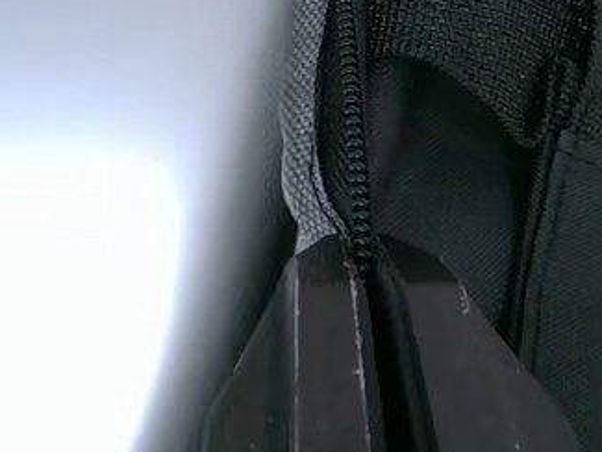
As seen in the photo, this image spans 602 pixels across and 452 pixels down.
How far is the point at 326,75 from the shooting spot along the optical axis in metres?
0.101

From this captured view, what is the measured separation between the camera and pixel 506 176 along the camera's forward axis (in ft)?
0.398

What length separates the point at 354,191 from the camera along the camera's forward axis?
95mm

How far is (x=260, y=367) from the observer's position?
0.070 m

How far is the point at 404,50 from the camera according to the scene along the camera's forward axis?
11.4 centimetres

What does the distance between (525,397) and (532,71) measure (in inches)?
2.87

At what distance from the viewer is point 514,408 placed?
0.065 metres

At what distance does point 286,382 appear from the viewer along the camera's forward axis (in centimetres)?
6.6

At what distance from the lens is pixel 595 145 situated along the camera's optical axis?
13.2 cm

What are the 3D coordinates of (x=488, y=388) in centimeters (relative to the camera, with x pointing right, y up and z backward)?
(1.7, -1.4, -6.6)

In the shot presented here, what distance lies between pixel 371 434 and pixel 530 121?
79mm

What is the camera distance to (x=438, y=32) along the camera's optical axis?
115 mm

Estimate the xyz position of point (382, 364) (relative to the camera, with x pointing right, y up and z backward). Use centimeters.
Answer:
(0.8, -1.4, -7.3)

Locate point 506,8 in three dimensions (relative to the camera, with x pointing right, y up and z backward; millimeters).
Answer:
(34, 36, -121)
